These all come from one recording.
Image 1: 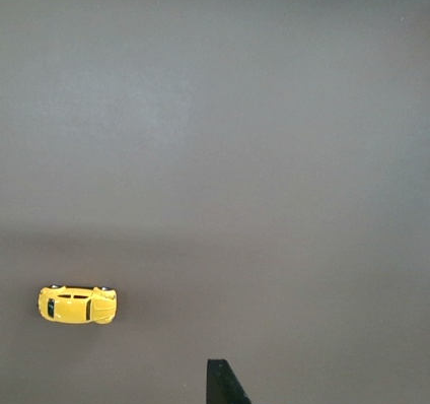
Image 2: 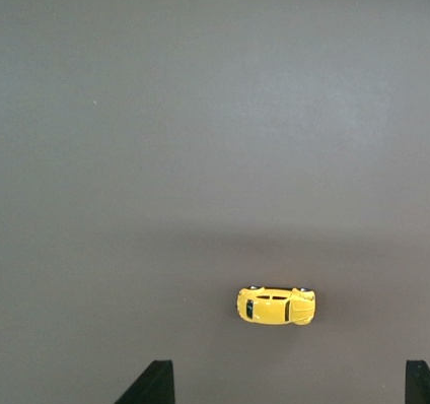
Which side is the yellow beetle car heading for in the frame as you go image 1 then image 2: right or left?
right
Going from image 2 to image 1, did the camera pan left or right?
right
